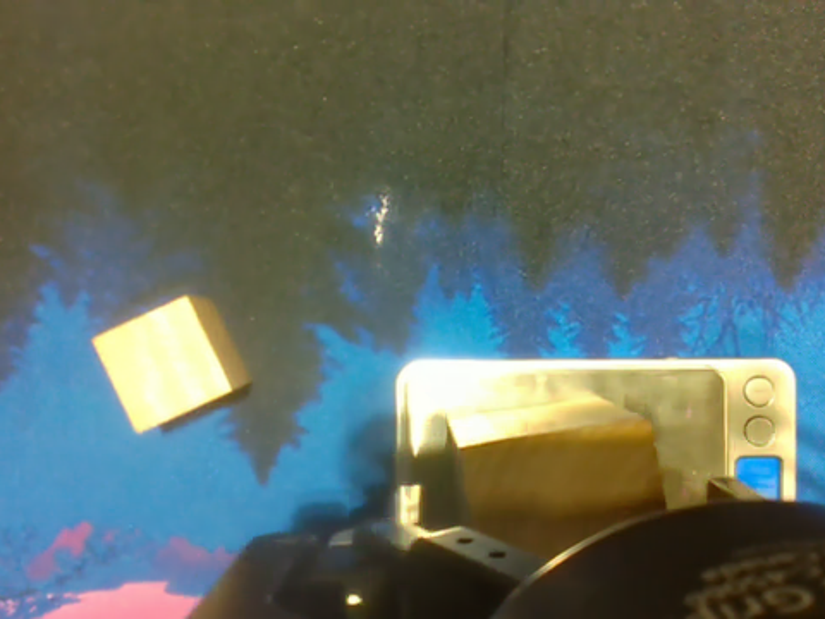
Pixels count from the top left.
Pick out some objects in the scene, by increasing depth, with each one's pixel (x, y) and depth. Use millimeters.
wooden block: [542, 494]; 185 mm
digital scale: [537, 456]; 187 mm
wooden block: [167, 363]; 221 mm

